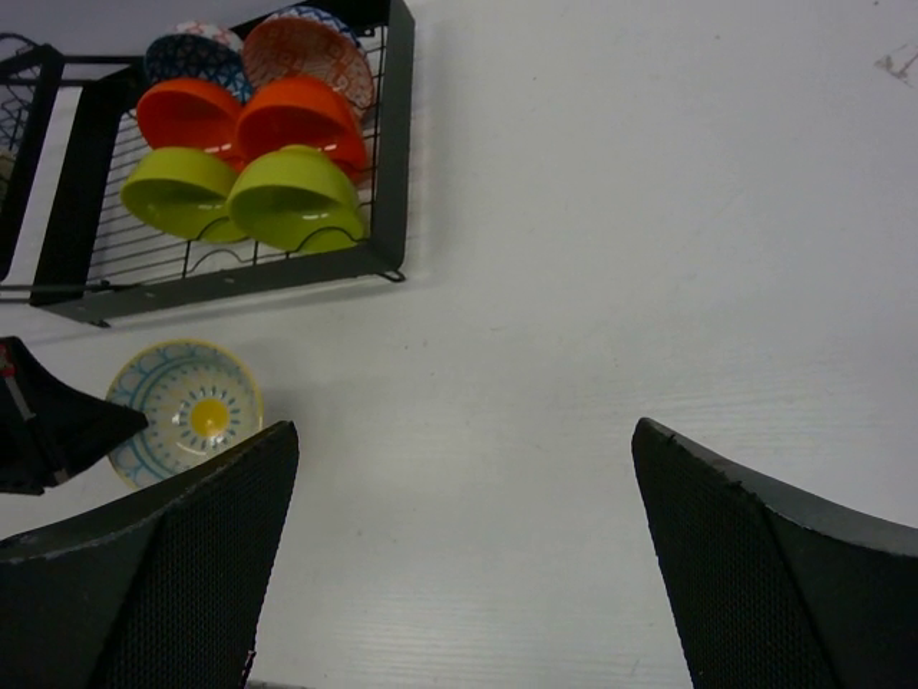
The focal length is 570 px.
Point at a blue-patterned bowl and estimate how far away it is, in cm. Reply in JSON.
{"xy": [198, 398], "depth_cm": 46.0}
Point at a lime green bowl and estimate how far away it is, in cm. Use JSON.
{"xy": [177, 190], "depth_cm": 51.9}
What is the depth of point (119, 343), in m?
0.60
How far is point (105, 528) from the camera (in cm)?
8.1
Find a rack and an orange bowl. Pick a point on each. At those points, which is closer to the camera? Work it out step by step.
Rack: at (109, 266), depth ≈ 61.8 cm
Orange bowl: at (294, 111), depth ≈ 45.4 cm
Comparison: 45.4 < 61.8
Closer: orange bowl
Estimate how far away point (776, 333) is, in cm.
37.8
